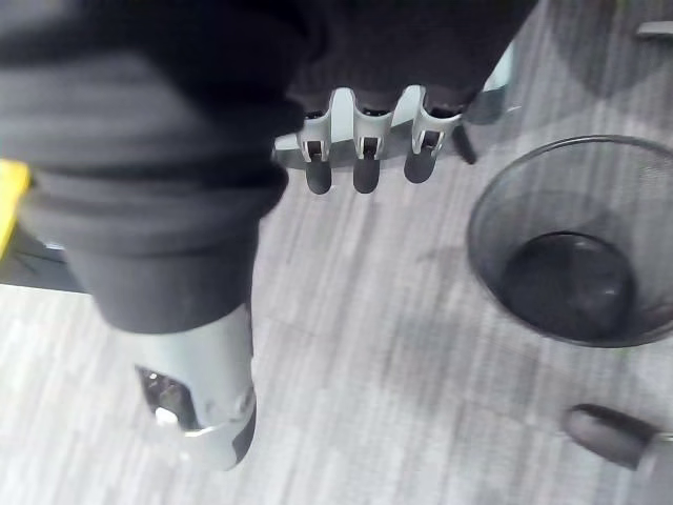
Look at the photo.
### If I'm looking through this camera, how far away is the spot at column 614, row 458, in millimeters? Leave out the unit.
459

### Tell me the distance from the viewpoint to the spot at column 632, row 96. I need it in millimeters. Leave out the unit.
579

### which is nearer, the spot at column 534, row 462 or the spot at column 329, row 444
spot at column 534, row 462

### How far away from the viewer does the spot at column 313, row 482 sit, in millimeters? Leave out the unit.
632

